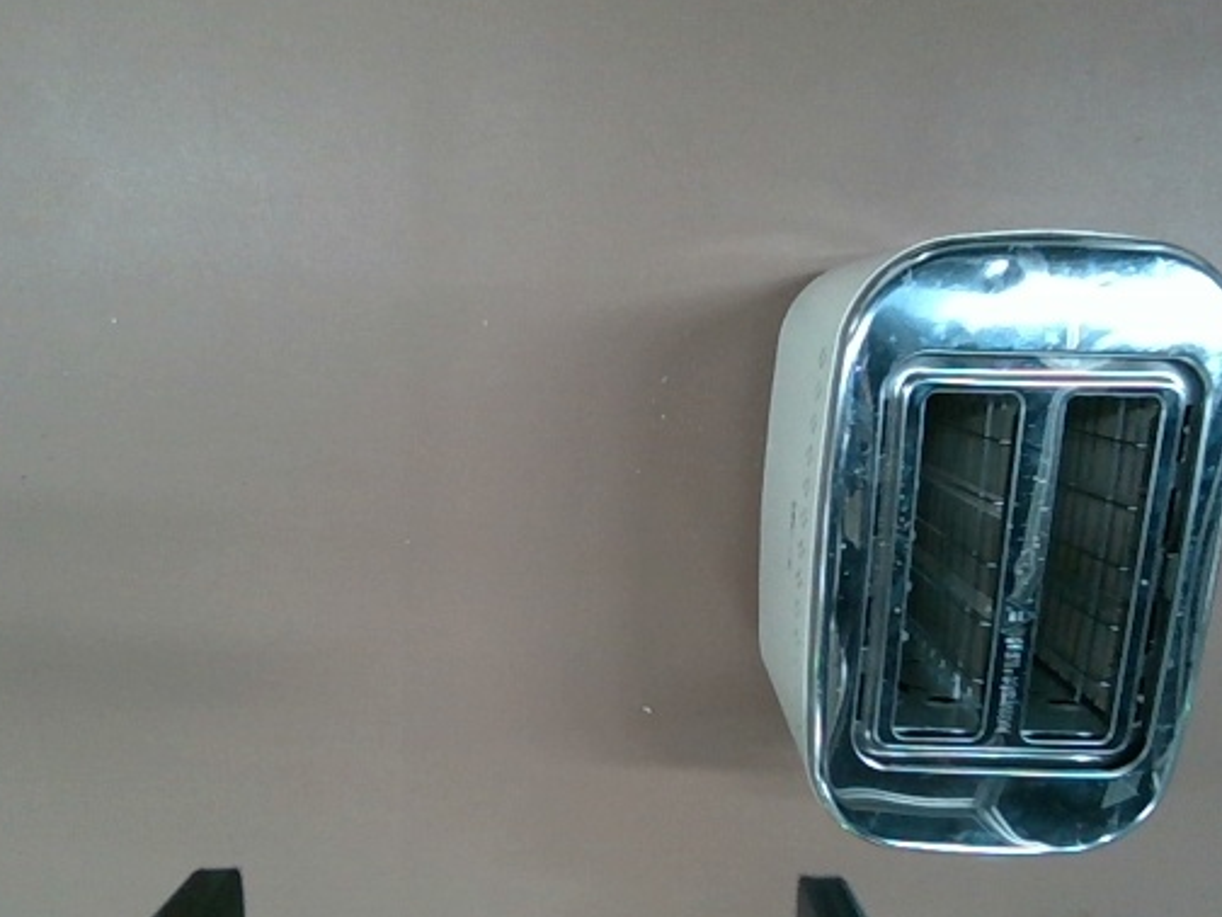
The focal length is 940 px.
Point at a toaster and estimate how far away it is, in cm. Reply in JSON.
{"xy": [1007, 411], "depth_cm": 36.1}
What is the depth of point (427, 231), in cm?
51.1
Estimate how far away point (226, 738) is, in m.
0.588
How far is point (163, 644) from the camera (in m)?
0.574
